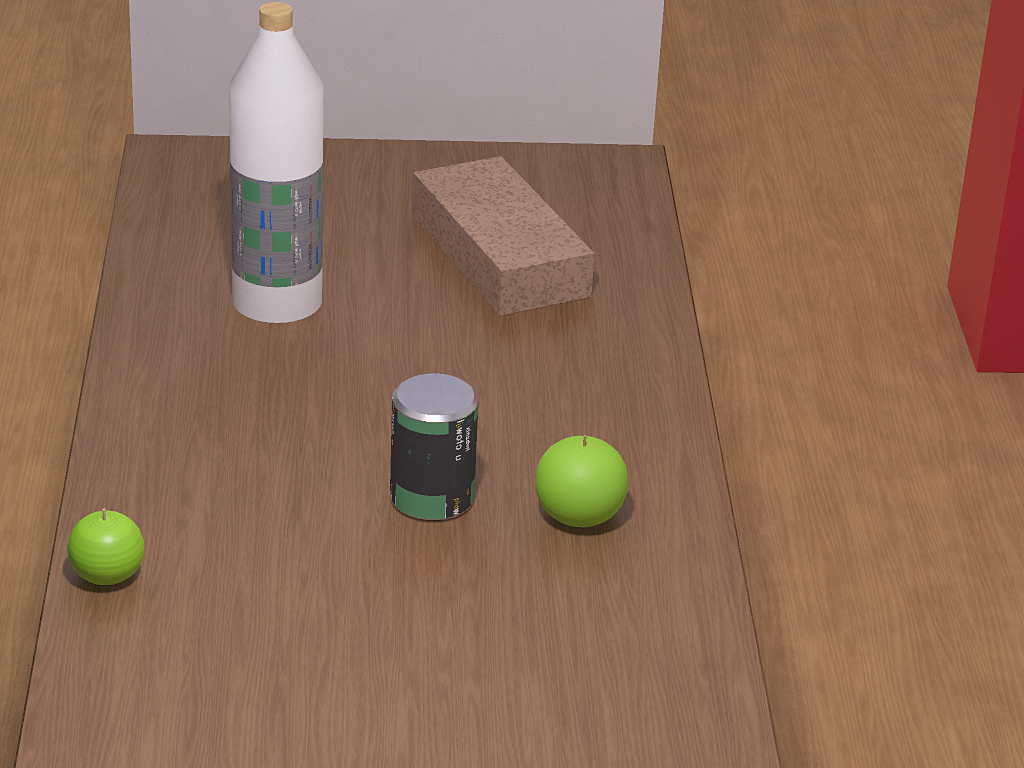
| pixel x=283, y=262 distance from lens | 2.52m |
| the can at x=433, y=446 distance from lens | 2.25m |
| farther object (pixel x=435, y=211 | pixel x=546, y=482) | pixel x=435, y=211 |
